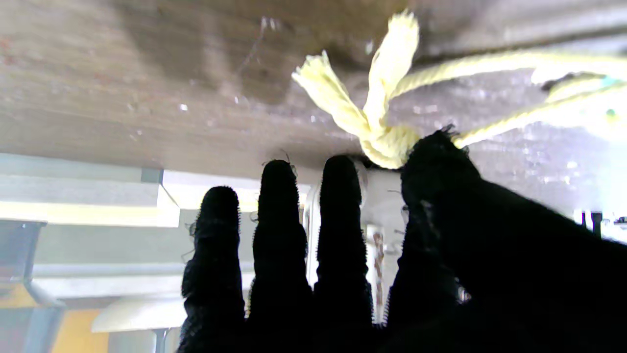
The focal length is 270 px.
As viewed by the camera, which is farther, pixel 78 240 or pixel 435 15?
pixel 78 240

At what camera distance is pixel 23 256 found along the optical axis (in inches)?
14.38

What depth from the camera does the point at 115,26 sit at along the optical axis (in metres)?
0.09

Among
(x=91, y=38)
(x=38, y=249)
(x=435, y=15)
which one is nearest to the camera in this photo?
(x=435, y=15)

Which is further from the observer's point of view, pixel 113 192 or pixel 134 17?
pixel 113 192

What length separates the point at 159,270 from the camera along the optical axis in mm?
425

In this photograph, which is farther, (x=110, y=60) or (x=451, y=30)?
(x=110, y=60)

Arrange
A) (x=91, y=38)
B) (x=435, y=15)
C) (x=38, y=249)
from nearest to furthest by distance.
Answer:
(x=435, y=15) < (x=91, y=38) < (x=38, y=249)

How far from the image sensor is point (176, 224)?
0.45m

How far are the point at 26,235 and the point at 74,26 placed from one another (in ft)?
1.48

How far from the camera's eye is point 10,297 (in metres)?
0.35

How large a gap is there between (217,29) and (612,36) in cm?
11.7

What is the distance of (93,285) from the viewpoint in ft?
1.27

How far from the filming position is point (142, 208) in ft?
1.44

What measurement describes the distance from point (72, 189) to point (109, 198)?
0.05 m

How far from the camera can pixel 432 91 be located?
11.7 cm

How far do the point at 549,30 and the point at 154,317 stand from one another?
518mm

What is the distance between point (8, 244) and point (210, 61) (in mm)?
480

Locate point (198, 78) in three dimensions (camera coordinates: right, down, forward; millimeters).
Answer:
(-51, -46, 119)

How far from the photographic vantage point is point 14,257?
361 mm

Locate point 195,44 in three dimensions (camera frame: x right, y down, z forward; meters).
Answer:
(-0.042, -0.048, 0.095)

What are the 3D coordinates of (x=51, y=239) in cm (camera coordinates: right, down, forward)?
(-38.0, 8.5, 38.2)

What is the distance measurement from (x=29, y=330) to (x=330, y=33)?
529 mm
